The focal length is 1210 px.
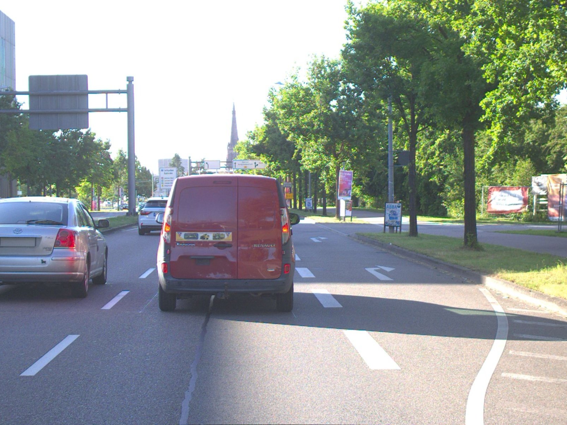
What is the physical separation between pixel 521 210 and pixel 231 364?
58.5 metres

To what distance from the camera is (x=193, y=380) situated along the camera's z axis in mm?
9888

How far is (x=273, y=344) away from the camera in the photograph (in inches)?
486

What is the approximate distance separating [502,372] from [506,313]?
17.5 feet

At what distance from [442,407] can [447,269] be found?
16509 millimetres

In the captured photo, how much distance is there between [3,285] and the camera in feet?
55.4

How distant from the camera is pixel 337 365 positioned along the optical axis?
10.8 metres

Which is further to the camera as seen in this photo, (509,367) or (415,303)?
(415,303)

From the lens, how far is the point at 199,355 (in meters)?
11.5

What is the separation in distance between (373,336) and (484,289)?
7115 mm

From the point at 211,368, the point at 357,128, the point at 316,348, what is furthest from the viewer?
the point at 357,128

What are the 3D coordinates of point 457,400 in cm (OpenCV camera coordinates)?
(128, 138, 901)

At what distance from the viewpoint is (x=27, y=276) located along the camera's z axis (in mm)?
16038

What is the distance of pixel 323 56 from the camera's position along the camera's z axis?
230ft

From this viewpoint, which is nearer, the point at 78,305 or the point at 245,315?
the point at 245,315

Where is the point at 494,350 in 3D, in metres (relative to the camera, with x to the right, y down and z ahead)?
(2.08, 1.35, 11.99)

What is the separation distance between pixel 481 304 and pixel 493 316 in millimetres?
1738

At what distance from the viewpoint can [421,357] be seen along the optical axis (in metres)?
11.4

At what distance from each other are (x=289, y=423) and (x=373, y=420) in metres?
0.60

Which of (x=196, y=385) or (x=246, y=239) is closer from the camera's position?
(x=196, y=385)

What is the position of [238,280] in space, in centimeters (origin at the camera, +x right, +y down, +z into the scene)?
(-54, 82, 1469)

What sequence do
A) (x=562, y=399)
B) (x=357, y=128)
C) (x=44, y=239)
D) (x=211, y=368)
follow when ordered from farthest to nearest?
(x=357, y=128) > (x=44, y=239) > (x=211, y=368) > (x=562, y=399)

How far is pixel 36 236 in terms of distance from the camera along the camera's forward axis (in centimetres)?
1610
